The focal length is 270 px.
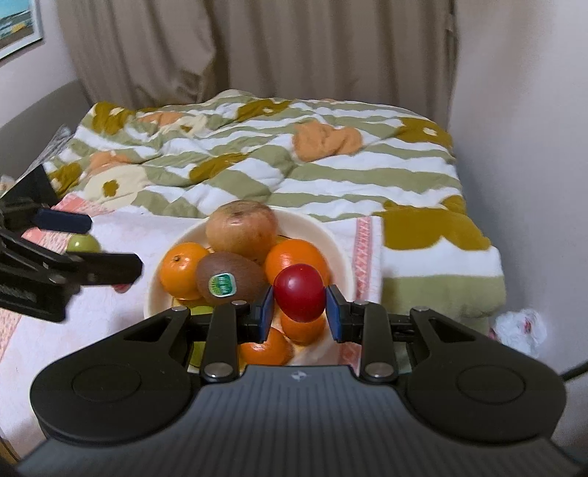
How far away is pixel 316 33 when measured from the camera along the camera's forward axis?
1019 mm

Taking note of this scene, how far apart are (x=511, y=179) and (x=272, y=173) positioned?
2.200 ft

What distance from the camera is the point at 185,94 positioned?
1255 millimetres

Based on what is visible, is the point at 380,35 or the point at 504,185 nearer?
the point at 504,185

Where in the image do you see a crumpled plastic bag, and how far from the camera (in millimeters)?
(522,327), 425 millimeters

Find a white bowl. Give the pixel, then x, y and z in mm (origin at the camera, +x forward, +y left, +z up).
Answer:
[340,260], at (254, -39, -30)

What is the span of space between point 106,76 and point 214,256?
5.672ft

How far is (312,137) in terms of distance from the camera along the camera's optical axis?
2.643ft

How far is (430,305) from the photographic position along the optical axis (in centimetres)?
37.0

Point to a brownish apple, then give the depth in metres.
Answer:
(241,229), 0.250 metres

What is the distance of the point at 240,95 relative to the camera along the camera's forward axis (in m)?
1.19

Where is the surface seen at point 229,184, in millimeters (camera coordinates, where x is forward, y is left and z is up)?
(647, 168, 106)

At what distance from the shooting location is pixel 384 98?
1202 mm

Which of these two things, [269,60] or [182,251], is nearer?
[182,251]

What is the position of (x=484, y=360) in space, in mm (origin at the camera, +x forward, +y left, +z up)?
(52, -47, -34)

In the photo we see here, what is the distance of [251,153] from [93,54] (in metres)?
1.42

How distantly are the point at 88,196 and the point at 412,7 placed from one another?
1.48 m

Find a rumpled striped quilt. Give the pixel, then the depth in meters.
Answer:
(294, 176), 0.750 meters

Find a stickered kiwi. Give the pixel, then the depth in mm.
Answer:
(230, 277), 214 mm

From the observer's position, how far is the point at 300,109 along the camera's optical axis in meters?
1.01

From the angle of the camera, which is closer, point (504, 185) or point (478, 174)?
point (504, 185)

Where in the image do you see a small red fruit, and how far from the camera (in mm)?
[300, 292], 135 mm

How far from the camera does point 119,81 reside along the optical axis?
120.0 centimetres
